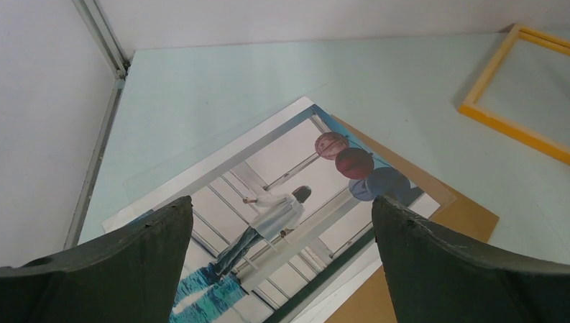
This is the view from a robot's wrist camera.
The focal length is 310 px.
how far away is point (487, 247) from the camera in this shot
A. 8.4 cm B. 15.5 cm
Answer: A. 8.4 cm
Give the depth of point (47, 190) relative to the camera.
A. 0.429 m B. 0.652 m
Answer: A. 0.429 m
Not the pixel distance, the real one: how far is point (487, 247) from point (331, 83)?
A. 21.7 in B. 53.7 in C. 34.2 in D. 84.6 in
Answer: A. 21.7 in
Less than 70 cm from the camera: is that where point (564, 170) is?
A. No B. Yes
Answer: B. Yes
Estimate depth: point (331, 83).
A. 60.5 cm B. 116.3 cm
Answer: A. 60.5 cm
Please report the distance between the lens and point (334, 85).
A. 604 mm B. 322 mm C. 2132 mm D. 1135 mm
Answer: A. 604 mm
